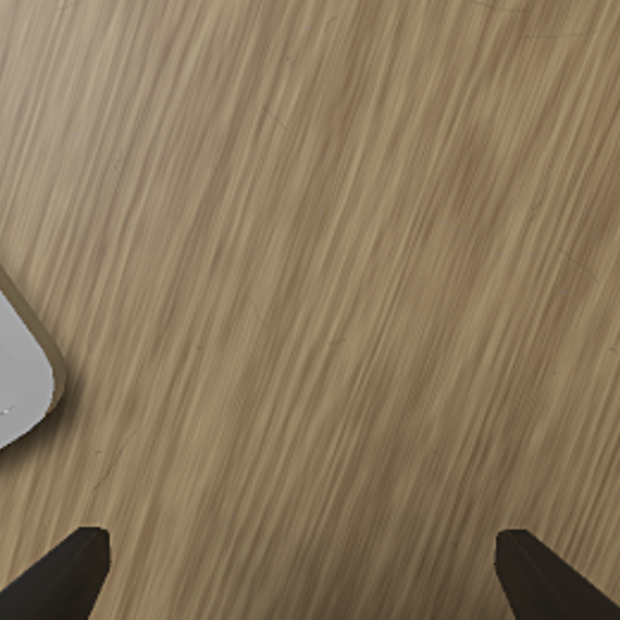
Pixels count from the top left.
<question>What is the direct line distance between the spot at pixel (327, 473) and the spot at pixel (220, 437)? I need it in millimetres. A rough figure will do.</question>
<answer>37 millimetres</answer>
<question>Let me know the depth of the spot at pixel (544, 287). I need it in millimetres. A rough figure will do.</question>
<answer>241 millimetres</answer>
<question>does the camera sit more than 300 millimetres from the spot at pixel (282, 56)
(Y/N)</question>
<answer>N</answer>
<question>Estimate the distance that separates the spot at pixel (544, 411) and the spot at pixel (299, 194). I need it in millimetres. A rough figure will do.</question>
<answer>110 millimetres</answer>
